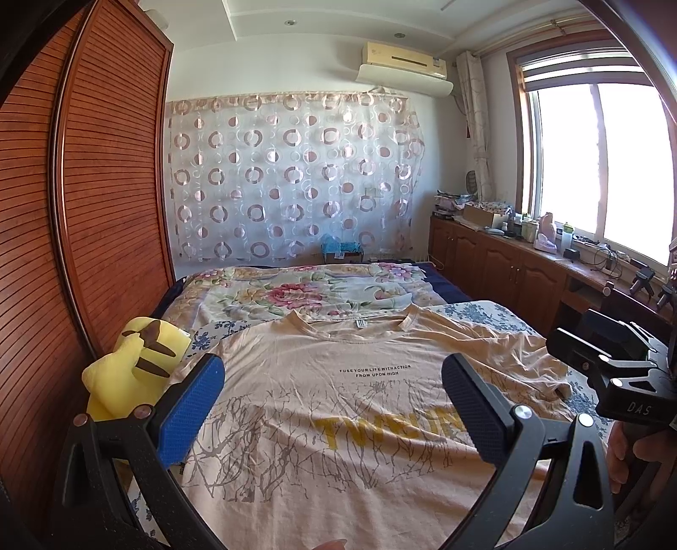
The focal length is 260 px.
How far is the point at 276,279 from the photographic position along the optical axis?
139.9cm

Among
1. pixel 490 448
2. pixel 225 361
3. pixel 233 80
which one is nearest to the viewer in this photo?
pixel 490 448

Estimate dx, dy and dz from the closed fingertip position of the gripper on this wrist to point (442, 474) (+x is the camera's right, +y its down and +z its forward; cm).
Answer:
(10.9, 15.2, 6.2)

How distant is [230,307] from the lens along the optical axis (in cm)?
109.6

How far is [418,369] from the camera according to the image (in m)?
0.357

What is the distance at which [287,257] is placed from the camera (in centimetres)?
221.4

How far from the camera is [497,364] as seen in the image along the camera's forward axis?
33.9cm

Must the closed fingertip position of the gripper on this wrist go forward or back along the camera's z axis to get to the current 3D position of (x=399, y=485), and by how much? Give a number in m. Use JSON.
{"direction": "forward", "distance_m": 0.059}

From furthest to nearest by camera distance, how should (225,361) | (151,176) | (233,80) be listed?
(233,80), (151,176), (225,361)

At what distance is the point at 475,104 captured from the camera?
1609mm

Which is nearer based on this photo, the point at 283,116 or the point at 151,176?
the point at 151,176

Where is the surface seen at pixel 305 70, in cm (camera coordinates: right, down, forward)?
(-22.8, -180.3, 165.1)

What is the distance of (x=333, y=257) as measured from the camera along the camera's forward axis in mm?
2092

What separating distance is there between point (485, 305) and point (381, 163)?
185.0cm

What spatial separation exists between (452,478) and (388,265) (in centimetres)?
149.1

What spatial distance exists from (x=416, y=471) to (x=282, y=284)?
1.211m

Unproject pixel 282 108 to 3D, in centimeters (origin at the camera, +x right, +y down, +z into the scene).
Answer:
(-40.6, -143.9, 175.2)

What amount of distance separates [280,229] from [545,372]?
2070 millimetres

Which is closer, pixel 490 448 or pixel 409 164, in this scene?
pixel 490 448

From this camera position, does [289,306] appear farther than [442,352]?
Yes

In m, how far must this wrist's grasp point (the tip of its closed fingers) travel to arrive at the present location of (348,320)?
0.360

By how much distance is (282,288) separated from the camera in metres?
1.314

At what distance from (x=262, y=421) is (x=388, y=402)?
0.157 m

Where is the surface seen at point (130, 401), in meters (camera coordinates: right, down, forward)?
(-0.366, 0.212, 0.334)

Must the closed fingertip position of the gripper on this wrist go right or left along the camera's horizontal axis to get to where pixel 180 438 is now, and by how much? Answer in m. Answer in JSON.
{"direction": "left", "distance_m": 0.051}

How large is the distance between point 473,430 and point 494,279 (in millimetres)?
1817

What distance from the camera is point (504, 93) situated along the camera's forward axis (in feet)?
4.588
